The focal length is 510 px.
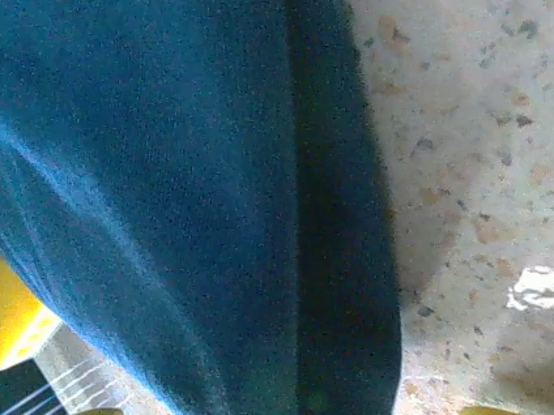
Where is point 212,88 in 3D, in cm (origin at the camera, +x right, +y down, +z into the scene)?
(-0.9, -1.7, 7.3)

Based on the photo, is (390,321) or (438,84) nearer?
(438,84)

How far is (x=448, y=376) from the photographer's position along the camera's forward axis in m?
0.09

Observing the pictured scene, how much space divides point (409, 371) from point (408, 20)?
0.06 m

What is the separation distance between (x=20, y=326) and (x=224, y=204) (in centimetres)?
20.0

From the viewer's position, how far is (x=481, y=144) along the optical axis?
6.5 cm

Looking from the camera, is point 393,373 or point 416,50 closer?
point 416,50

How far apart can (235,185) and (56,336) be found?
0.38m

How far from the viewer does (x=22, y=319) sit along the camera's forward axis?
0.765 feet

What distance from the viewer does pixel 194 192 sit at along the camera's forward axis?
0.264 ft

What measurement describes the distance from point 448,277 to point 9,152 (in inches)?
4.49

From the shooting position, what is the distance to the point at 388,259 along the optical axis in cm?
8.4

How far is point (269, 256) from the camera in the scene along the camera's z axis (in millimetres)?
76

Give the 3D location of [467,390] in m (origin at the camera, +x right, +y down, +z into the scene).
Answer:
(0.033, 0.032, 0.087)

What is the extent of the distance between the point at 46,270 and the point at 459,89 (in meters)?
0.12

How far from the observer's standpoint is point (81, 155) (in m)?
0.10

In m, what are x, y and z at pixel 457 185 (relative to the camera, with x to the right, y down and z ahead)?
(0.025, -0.003, 0.071)

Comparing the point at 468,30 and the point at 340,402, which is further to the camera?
the point at 340,402

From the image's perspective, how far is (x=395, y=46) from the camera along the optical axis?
68 mm

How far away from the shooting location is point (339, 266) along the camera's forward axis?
0.09 metres
